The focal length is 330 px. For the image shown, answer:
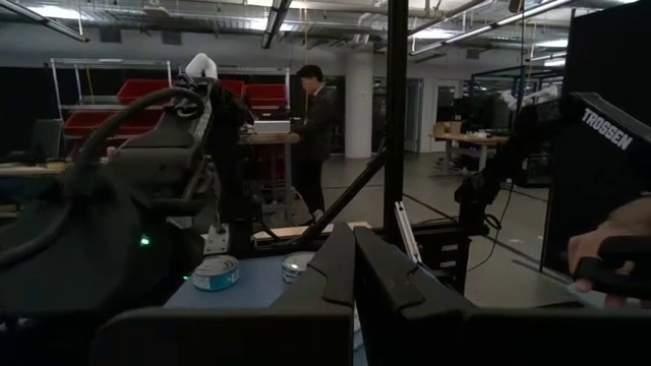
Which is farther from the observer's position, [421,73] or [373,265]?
[421,73]

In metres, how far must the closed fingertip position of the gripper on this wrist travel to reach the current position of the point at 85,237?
0.150

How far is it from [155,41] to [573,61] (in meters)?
4.866

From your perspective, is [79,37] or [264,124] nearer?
[264,124]

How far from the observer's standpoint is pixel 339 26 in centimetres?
492.4

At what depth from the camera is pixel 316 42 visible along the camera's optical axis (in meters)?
5.124

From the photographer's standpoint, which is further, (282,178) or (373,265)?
(282,178)

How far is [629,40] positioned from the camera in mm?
1725

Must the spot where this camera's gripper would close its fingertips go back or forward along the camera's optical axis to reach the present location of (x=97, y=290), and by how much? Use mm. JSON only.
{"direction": "forward", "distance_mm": 56}

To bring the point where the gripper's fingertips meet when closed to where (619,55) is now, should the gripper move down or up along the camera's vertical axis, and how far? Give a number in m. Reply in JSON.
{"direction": "up", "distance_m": 0.724}

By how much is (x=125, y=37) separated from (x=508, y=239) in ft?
17.408

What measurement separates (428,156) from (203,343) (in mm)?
5364

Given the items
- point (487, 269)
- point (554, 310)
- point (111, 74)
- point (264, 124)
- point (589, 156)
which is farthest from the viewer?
point (111, 74)

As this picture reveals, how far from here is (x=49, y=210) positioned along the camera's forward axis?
17.3 centimetres

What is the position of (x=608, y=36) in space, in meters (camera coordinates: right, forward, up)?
(1.557, 1.806, 0.832)

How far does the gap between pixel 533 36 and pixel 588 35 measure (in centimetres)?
338.2

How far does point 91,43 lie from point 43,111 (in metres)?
1.571

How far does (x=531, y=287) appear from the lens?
215.4cm

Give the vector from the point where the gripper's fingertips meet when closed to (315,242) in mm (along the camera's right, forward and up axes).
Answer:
(-38, 671, -114)

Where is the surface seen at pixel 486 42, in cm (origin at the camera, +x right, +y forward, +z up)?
(239.9, 492.4, 217.2)

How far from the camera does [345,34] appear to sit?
201.41 inches

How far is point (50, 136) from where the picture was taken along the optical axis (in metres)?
2.980

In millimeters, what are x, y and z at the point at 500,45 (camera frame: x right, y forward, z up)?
(2625, 4943, 2135)

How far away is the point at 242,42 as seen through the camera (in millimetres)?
4929

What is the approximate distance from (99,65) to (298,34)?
2.754m

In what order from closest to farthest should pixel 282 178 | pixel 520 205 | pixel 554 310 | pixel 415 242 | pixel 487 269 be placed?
pixel 554 310, pixel 415 242, pixel 487 269, pixel 282 178, pixel 520 205

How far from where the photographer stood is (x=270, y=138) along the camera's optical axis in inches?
102.60
